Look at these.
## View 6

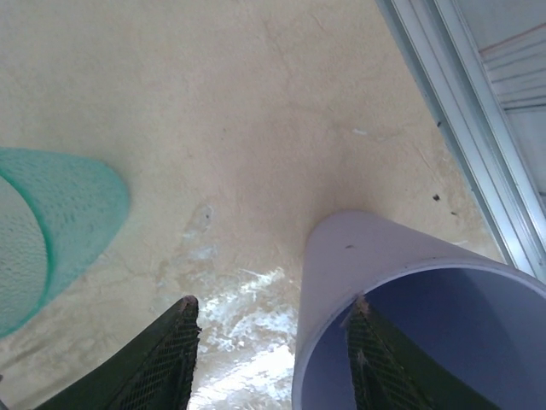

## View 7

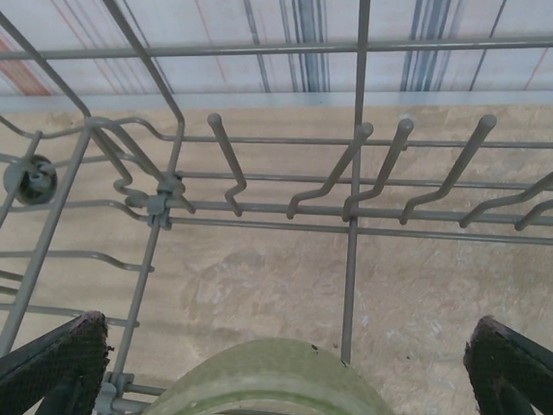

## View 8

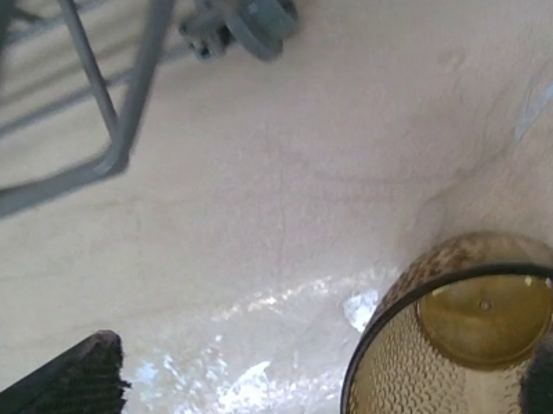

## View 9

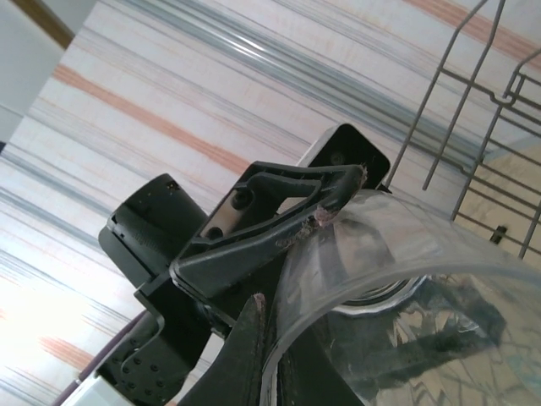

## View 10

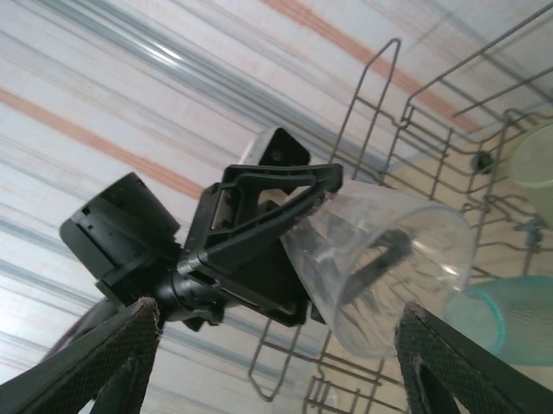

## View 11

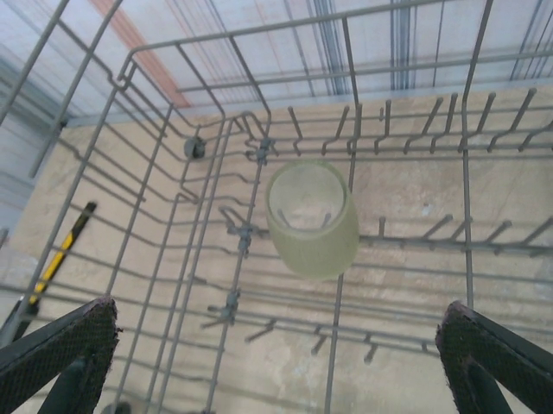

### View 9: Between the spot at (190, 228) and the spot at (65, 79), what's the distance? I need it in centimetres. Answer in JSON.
{"result_cm": 72.6}

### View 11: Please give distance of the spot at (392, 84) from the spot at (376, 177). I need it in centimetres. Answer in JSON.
{"result_cm": 14.4}

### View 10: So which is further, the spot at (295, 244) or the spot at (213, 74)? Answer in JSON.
{"result": "spot at (213, 74)"}

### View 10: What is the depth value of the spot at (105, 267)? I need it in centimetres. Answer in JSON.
{"result_cm": 24.6}

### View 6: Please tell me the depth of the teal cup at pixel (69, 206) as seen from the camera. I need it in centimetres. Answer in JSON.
{"result_cm": 13.9}

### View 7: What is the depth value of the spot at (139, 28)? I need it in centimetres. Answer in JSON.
{"result_cm": 28.3}

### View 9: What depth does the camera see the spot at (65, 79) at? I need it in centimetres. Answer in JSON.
{"result_cm": 75.2}

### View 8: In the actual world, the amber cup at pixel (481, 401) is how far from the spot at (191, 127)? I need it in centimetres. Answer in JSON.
{"result_cm": 13.8}

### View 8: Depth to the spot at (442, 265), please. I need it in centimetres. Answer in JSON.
{"result_cm": 11.8}

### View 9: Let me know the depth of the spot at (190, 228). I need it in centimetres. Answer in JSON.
{"result_cm": 23.1}

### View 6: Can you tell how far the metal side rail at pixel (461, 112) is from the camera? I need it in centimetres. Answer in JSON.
{"result_cm": 21.1}

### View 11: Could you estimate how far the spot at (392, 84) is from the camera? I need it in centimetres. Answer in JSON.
{"result_cm": 44.8}

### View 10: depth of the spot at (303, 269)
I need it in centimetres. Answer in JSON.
{"result_cm": 16.6}

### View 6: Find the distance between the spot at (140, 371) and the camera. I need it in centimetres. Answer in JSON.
{"result_cm": 6.3}

